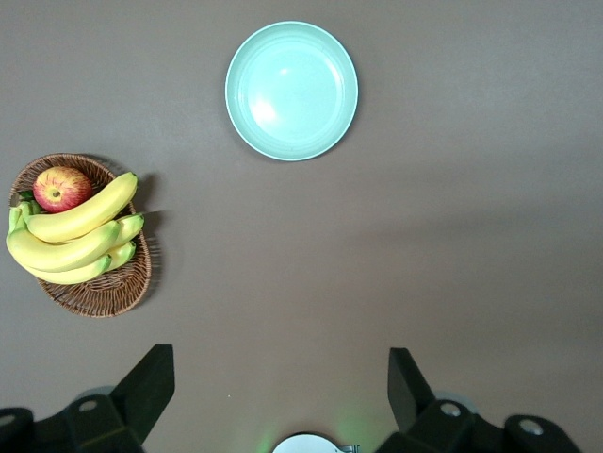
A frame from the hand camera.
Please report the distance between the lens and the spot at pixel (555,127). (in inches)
22.6
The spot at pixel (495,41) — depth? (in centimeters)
54.6
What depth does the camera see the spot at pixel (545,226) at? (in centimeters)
60.9
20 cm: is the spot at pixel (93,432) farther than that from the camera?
No.
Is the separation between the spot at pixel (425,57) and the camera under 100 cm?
Yes.
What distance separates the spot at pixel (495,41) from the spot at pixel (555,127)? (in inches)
6.5
